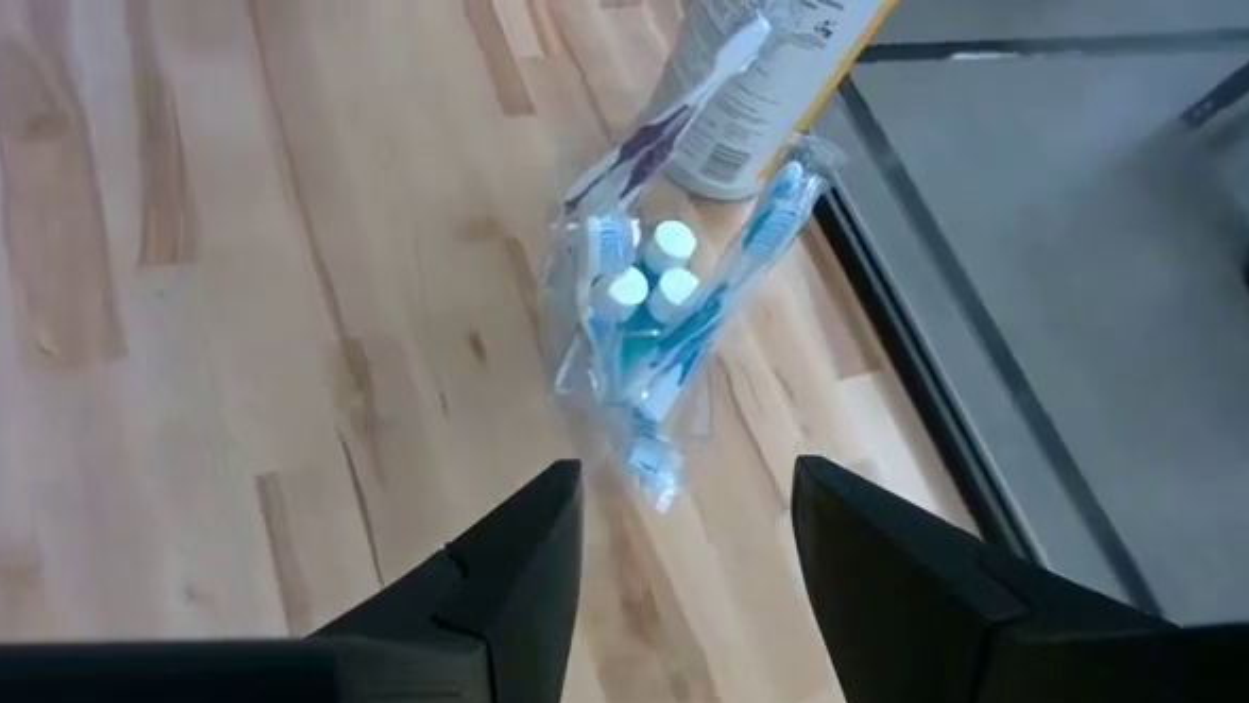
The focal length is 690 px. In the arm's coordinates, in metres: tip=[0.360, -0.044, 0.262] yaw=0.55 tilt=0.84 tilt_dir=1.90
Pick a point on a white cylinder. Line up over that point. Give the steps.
White cylinder: pixel (763, 107)
Where the gripper would land: (527, 644)
Offset right in the picture ≈ 0.112 m
Offset up in the picture ≈ 0.301 m
Picture right, in the arm's axes = (cos(yaw), sin(yaw)) = (cos(0.55), sin(0.55)) = (0.853, 0.523)
Picture up, in the arm's axes = (-sin(yaw), cos(yaw)) = (-0.523, 0.853)
Move = offset right · picture right + offset up · picture up = 0.112 · (0.853, 0.523) + 0.301 · (-0.523, 0.853) = (-0.062, 0.315) m
Target = tip + move = (0.360, -0.044) + (-0.062, 0.315) = (0.298, 0.271) m
Length of the move = √((-0.062)² + 0.315²) = 0.321 m
Lined up already (within 0.02 m)? 0.321 ≥ 0.02, so no
